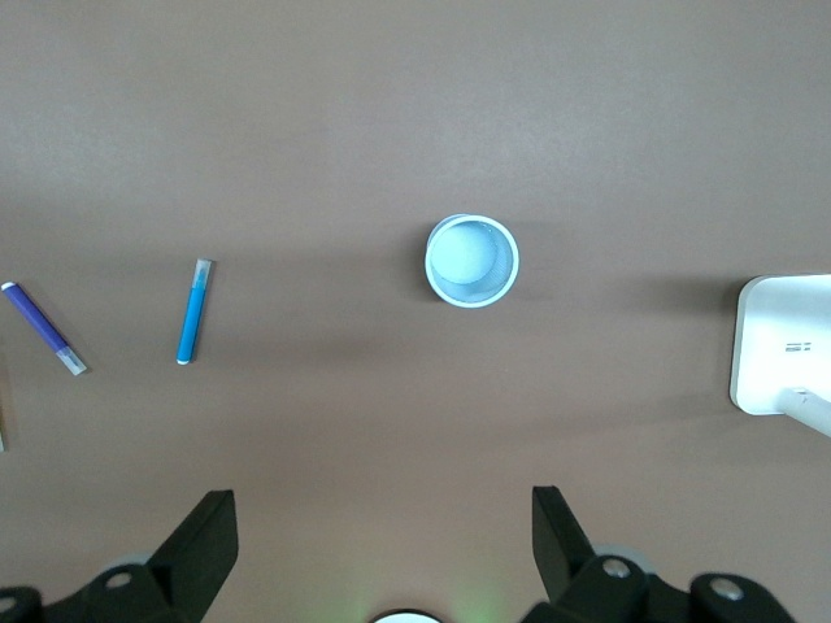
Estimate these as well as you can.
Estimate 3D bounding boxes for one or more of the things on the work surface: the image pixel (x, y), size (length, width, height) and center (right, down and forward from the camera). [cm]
- light blue cup: [471, 261], [8.9, 8.9, 8.2], [5.7, -5.6, 53.6] cm

